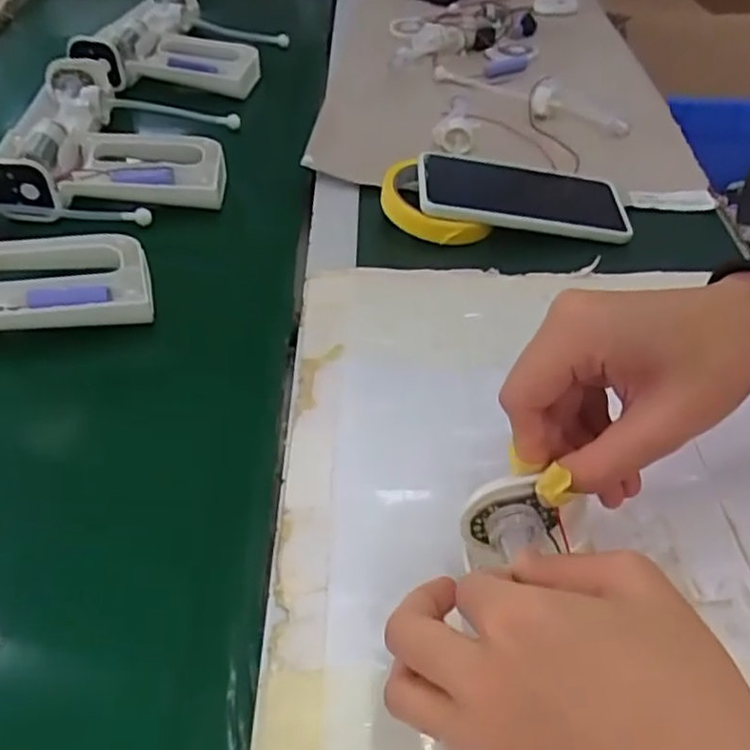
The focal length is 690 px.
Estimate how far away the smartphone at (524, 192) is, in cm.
55.1
